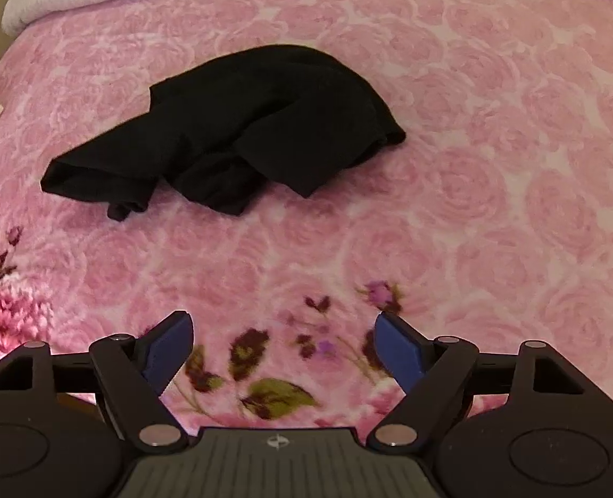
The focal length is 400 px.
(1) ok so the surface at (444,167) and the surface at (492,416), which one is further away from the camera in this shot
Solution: The surface at (444,167).
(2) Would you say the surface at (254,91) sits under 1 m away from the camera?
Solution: Yes.
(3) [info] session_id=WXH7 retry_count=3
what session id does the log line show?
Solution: WXH7
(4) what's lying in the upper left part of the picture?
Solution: a crumpled black cloth
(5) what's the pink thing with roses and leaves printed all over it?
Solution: it's a floral fabric, like a bedsheet or blanket, spread out flat.
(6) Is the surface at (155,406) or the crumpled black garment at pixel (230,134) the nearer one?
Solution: The surface at (155,406).
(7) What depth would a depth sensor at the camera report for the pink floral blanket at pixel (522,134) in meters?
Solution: Approximately 0.525 m.
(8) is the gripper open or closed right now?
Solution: it's open
